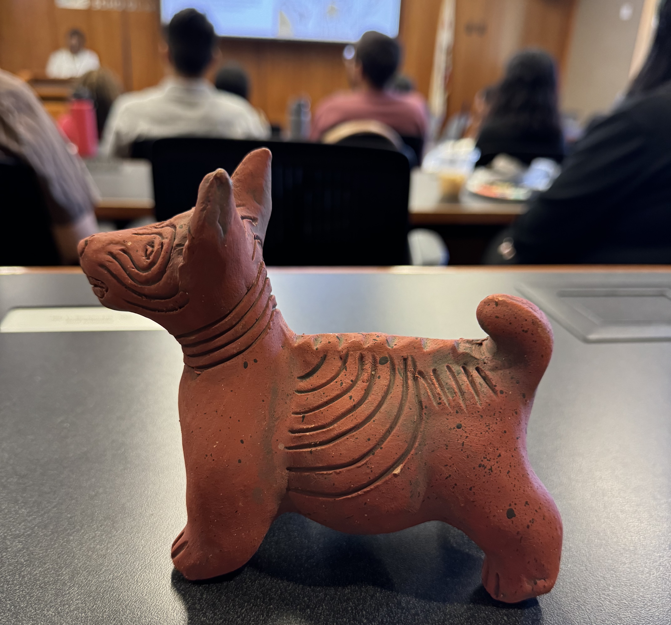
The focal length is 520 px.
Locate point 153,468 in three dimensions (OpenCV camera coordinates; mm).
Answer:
(-214, 184, 608)

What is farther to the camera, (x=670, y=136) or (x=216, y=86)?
(x=216, y=86)

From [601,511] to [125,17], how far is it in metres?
6.35

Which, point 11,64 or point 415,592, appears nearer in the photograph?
point 415,592

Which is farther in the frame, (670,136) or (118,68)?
(118,68)

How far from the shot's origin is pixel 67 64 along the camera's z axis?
5.33 meters

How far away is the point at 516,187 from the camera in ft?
6.33

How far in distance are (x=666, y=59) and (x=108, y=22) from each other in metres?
5.70

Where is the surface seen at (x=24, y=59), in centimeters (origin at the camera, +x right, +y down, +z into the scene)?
(-326, -266, 544)

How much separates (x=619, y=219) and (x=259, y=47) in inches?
212

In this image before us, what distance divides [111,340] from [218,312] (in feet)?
1.75

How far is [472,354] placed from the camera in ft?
1.47

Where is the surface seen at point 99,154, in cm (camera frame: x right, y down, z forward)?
(-117, -79, 257)

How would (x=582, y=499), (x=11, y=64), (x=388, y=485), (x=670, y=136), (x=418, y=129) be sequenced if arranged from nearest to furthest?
(x=388, y=485) → (x=582, y=499) → (x=670, y=136) → (x=418, y=129) → (x=11, y=64)

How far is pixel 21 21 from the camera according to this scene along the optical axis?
5.29 metres

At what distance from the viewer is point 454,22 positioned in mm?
5746

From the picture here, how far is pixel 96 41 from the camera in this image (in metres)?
5.47

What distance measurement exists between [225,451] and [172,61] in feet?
7.11

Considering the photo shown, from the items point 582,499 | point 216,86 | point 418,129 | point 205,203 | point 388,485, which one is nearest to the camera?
point 205,203

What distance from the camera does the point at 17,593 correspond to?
45 cm

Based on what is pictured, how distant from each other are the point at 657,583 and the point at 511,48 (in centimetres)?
671

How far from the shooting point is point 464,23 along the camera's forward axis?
5805mm

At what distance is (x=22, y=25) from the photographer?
5.30 meters
